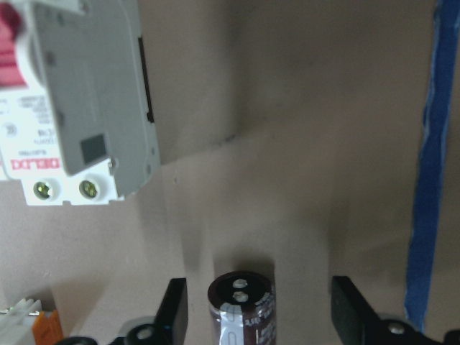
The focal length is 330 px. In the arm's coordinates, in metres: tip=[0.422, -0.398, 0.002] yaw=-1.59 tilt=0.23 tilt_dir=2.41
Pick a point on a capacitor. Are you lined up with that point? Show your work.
Capacitor: at (242, 311)
Spot straight below the gripper: (257, 292)
Gap right in the image ≈ -0.005 m
Gap up in the image ≈ 0.006 m, ignoring height (the point only appears below the landing spot because of the viewpoint)
Image right, in the arm's axes = (cos(yaw), sin(yaw)) = (cos(-1.59), sin(-1.59)) = (-0.019, -1.000)
Image up, in the arm's axes = (-sin(yaw), cos(yaw)) = (1.000, -0.019)
Move = gap right · image right + gap up · image up = -0.005 · (-0.019, -1.000) + 0.006 · (1.000, -0.019) = (0.006, 0.005) m
Goal = tip + move = (0.422, -0.398) + (0.006, 0.005) = (0.428, -0.393) m
Length of the move = √(0.006² + 0.005²) = 0.008 m
Lined up (within 0.02 m)? 0.008 < 0.02, so yes
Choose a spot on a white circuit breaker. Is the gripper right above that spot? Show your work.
White circuit breaker: at (79, 101)
Spot straight below the gripper: (257, 292)
Gap right in the image ≈ -0.049 m
Gap up in the image ≈ 0.094 m
Image right, in the arm's axes = (cos(yaw), sin(yaw)) = (cos(-1.59), sin(-1.59)) = (-0.019, -1.000)
Image up, in the arm's axes = (-sin(yaw), cos(yaw)) = (1.000, -0.019)
Move = gap right · image right + gap up · image up = -0.049 · (-0.019, -1.000) + 0.094 · (1.000, -0.019) = (0.095, 0.047) m
Goal = tip + move = (0.422, -0.398) + (0.095, 0.047) = (0.517, -0.351) m
Length of the move = √(0.095² + 0.047²) = 0.106 m
Lined up (within 0.02 m)? 0.106 ≥ 0.02, so no
